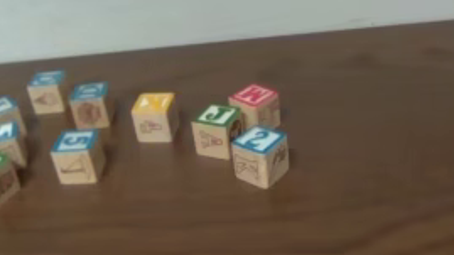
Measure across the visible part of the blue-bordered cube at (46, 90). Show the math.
True size ≈ 4.0 cm
Endpoints: (44, 71), (49, 113)
Size in the image = √((49 − 44)² + (113 − 71)²) = 42 px
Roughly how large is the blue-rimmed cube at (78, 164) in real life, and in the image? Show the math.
True size ≈ 3.9 cm
Endpoints: (78, 130), (78, 183)
Size in the image = 183 − 130 = 53 px
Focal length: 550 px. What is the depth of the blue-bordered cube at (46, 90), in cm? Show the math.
Depth = focal length × true size / size in the image = 550 × 4.0 / 42 = 52.4 cm
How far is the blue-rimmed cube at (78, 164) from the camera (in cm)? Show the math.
Depth = focal length × true size / size in the image = 550 × 3.9 / 53 = 40.5 cm
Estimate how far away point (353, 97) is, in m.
0.48
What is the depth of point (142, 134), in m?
0.45
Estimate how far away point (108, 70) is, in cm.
59.3
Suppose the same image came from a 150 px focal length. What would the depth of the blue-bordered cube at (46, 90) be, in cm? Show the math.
Depth = focal length × true size / size in the image = 150 × 4.0 / 42 = 14.3 cm
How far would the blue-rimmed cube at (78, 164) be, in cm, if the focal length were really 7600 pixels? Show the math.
Depth = focal length × true size / size in the image = 7600 × 3.9 / 53 = 559.2 cm
